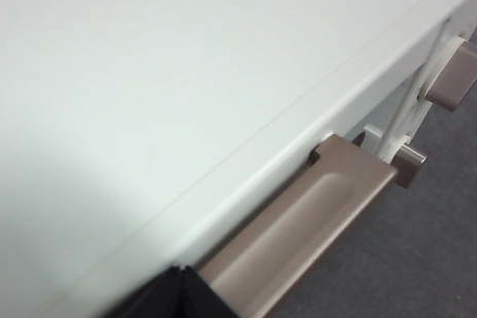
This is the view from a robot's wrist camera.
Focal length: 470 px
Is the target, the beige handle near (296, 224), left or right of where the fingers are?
right
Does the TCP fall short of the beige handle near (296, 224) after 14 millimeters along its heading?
yep
